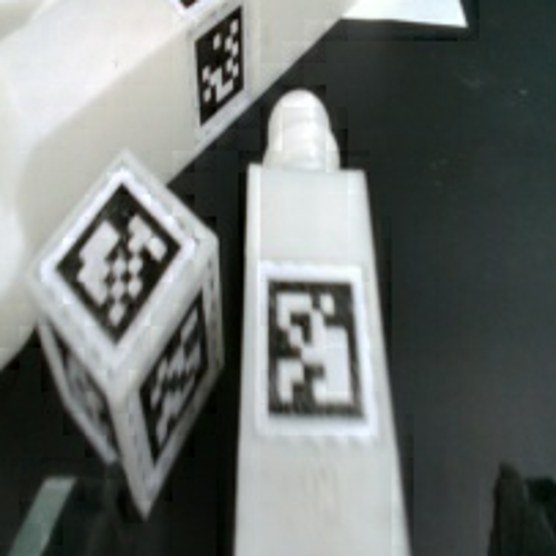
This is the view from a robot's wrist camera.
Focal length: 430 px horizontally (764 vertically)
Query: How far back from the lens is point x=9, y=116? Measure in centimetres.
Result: 11.6cm
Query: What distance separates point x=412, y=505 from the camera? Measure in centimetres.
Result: 10.9cm
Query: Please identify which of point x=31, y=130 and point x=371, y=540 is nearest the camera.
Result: point x=371, y=540
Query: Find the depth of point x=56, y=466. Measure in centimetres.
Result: 11.1cm
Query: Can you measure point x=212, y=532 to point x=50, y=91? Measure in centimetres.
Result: 8.0cm
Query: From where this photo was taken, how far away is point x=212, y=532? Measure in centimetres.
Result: 10.6cm
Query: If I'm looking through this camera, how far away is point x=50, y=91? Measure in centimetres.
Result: 12.0cm
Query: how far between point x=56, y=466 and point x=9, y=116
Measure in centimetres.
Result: 5.3cm
